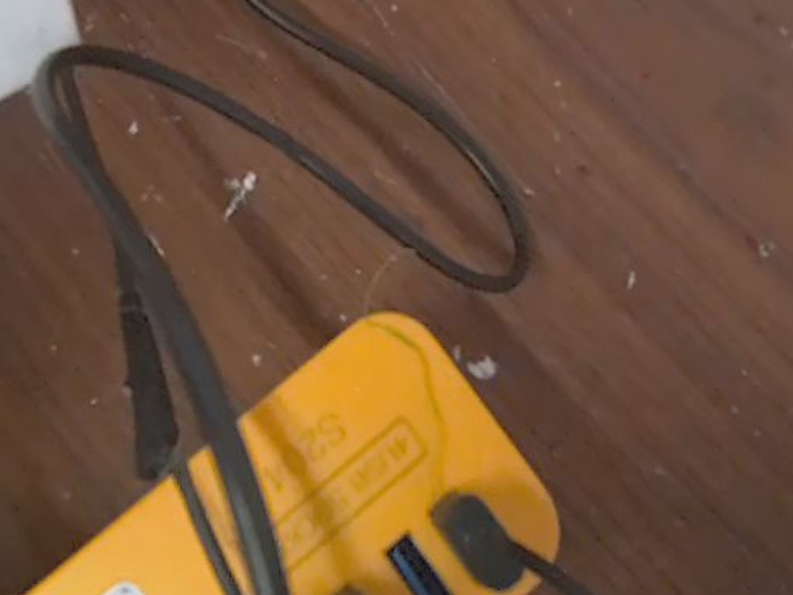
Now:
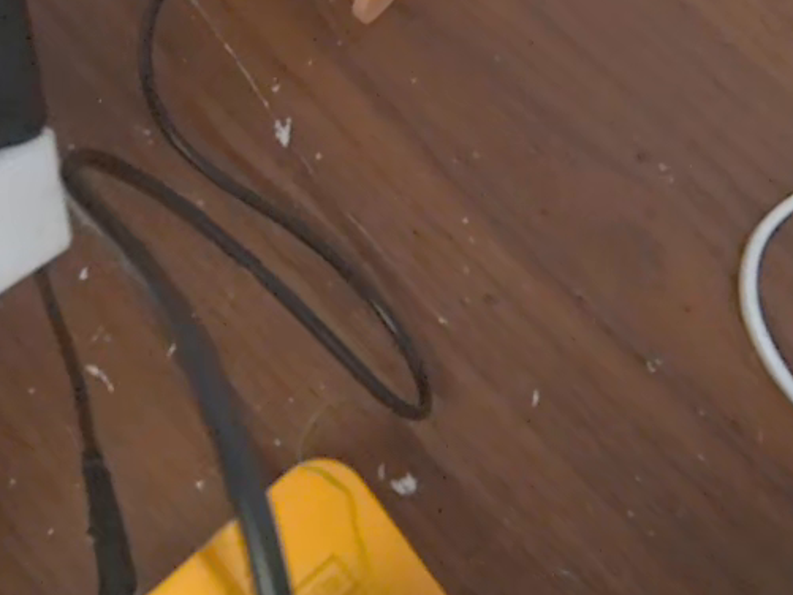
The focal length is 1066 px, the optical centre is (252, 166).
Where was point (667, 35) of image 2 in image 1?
out of view
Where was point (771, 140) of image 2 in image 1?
out of view
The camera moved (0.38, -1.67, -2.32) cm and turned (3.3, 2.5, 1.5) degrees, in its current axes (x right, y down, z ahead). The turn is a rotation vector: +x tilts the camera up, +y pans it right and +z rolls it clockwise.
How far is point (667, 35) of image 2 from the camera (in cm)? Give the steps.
Match in image 1: out of view, so can't triangulate
Estimated depth ≈ 26.2 cm
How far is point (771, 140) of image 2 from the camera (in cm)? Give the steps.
Match in image 1: out of view, so can't triangulate
Estimated depth ≈ 25.5 cm
